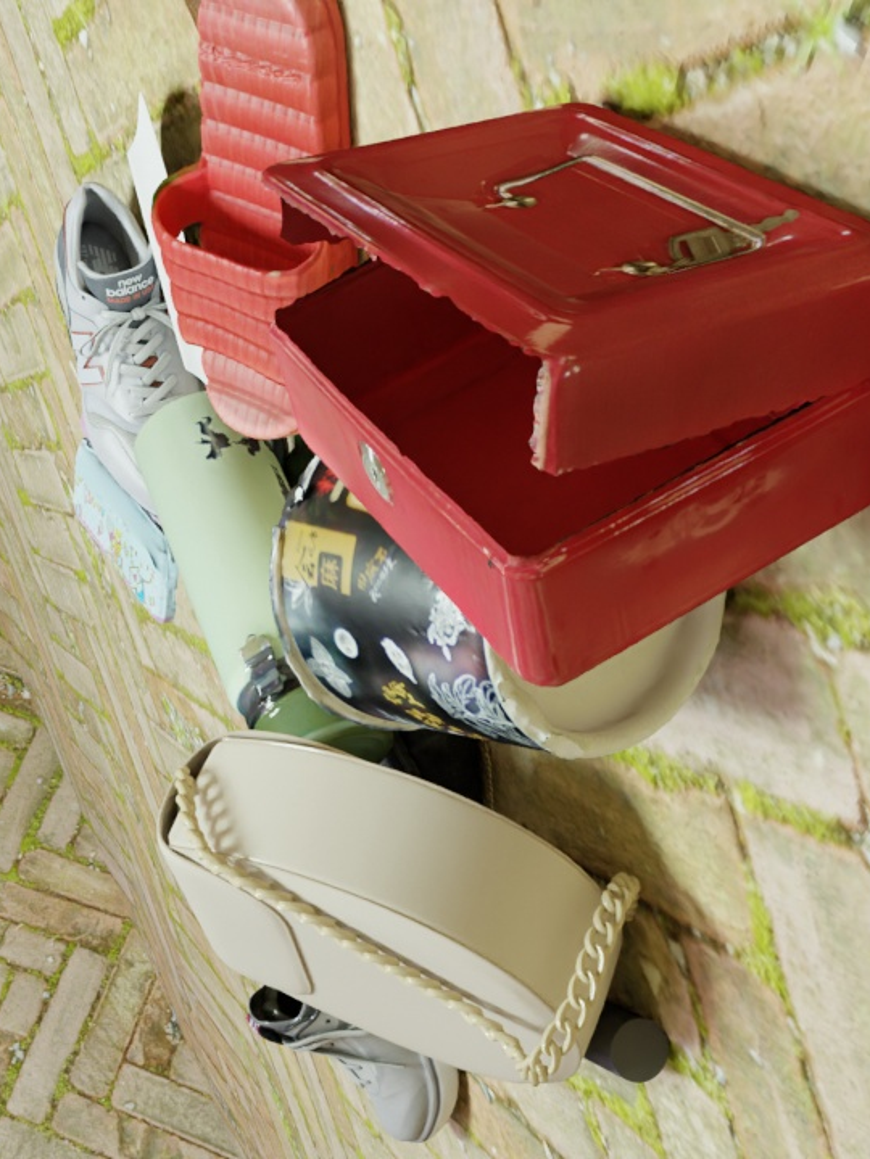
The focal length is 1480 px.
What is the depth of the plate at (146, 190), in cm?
87.1
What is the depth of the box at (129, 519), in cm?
113.2
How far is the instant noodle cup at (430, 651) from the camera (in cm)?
52.3
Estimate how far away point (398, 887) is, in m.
0.643
